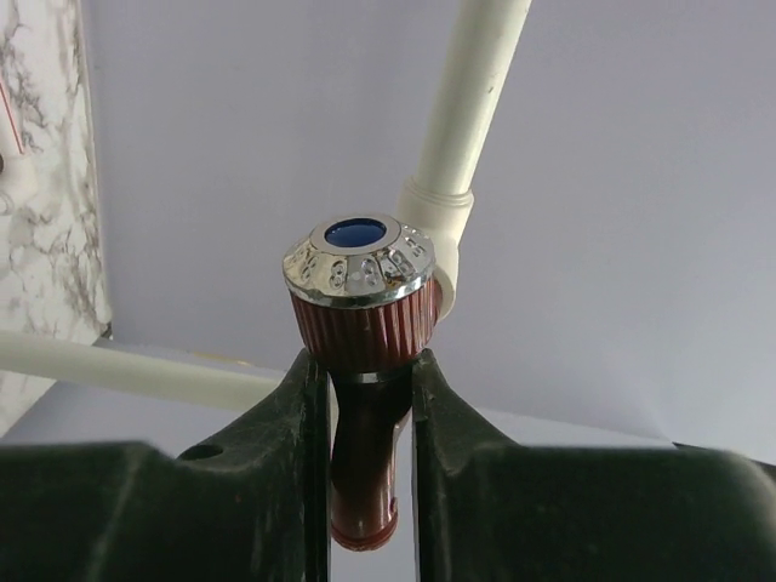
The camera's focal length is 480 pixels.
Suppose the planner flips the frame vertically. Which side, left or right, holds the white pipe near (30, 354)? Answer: left
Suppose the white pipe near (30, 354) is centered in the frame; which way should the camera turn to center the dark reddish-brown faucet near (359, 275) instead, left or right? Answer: right
